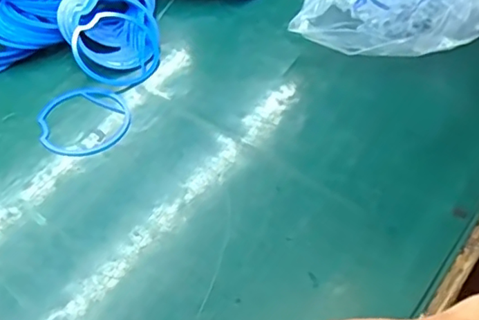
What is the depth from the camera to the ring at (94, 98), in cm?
54.7
